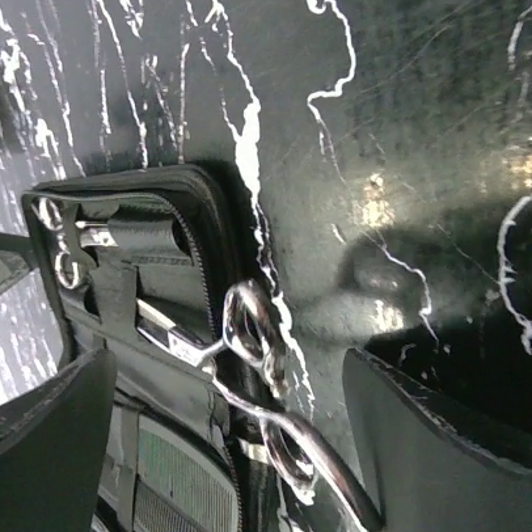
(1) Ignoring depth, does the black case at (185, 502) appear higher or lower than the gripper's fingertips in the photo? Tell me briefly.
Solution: The black case at (185, 502) is lower in the photo.
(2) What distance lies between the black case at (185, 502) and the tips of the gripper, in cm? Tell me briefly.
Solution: The straight-line distance between the gripper tips and the black case at (185, 502) is 11.8 cm.
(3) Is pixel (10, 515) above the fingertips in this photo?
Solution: No.
